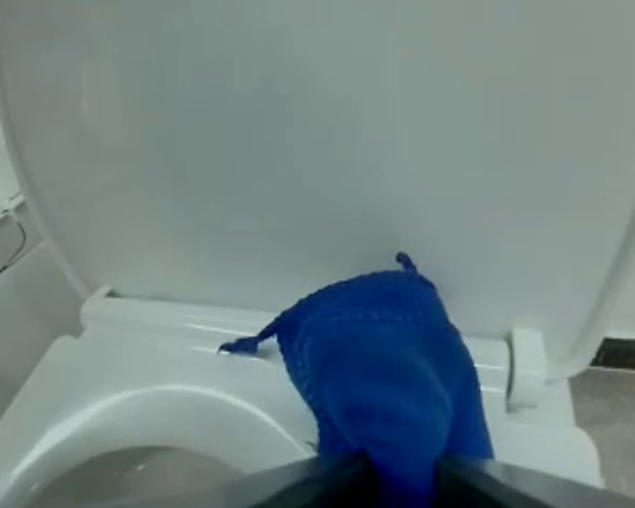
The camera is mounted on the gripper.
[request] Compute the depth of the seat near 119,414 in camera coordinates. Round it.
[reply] Close to 16 centimetres.
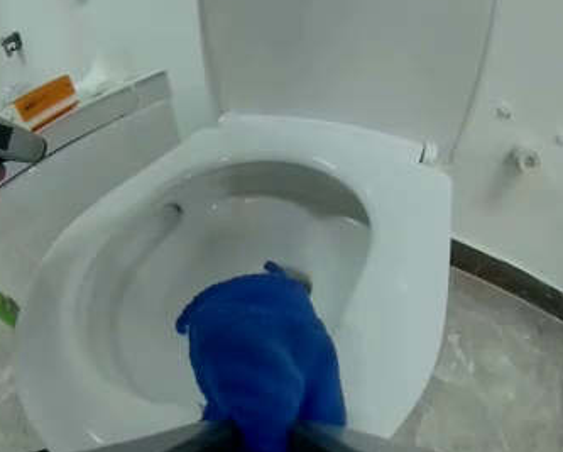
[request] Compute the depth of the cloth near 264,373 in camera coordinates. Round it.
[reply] Close to 9 centimetres.
